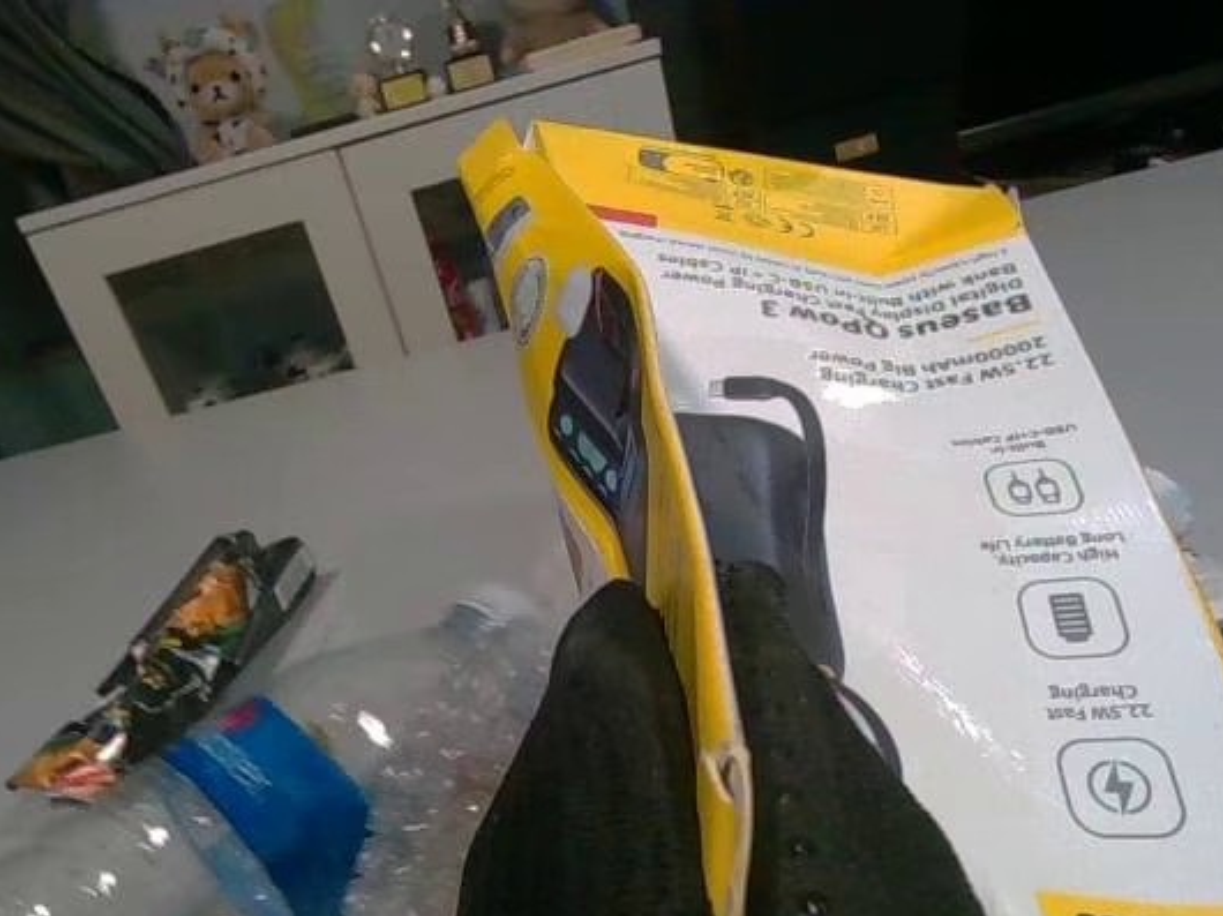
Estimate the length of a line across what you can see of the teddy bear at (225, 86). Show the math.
Real span: about 12.3 cm
Endpoints: (177, 100), (266, 75)
Apparent span = sqrt((266 - 177)^2 + (100 - 75)^2) = 92 px
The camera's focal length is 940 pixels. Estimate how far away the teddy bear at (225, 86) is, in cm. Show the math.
Distance from the camera = focal length * real span / apparent span = 940 * 12.3 / 92 = 125.7 cm
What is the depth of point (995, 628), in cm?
12.2
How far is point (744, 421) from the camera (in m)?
0.146
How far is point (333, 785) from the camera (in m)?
0.185
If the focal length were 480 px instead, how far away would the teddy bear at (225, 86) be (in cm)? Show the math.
Distance from the camera = focal length * real span / apparent span = 480 * 12.3 / 92 = 64.2 cm
